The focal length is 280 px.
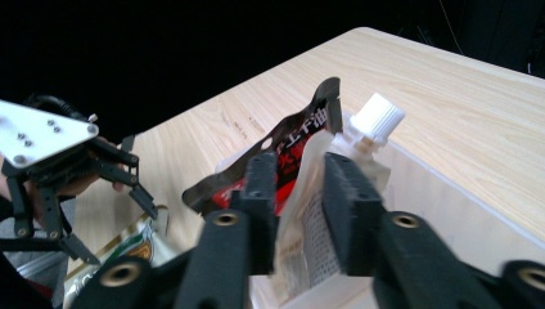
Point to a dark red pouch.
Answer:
(302,126)

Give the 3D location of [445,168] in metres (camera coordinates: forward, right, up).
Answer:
(0.282, 0.177, -0.013)

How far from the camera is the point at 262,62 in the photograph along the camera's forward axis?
1153mm

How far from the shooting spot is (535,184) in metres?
0.245

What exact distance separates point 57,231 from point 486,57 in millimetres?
1421

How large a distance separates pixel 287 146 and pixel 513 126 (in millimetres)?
272

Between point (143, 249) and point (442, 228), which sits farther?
point (143, 249)

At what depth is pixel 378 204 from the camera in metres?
0.072

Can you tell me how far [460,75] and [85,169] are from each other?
1.537 feet

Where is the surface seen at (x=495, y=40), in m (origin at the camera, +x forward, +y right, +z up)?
(1.042, 0.844, 0.432)

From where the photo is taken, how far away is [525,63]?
3.269 ft

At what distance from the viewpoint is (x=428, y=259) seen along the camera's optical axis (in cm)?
5.6

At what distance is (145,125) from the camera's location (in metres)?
1.084

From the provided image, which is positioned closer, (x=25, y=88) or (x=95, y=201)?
(x=95, y=201)

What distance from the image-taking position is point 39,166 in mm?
245

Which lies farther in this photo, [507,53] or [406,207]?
[507,53]

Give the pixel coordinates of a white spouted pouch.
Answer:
(375,119)

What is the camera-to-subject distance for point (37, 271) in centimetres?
114.0

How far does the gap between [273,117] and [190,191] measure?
0.920ft
